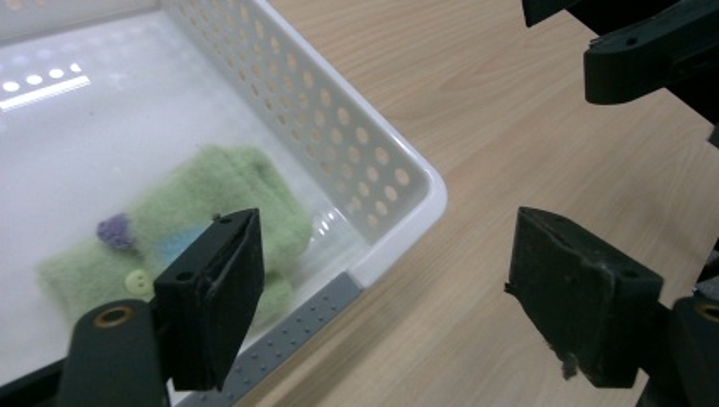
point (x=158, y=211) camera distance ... 161 millimetres.
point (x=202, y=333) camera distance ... 66 millimetres.
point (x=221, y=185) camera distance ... 173 millimetres.
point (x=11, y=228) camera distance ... 191 millimetres.
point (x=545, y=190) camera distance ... 300 millimetres.
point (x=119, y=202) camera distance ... 211 millimetres.
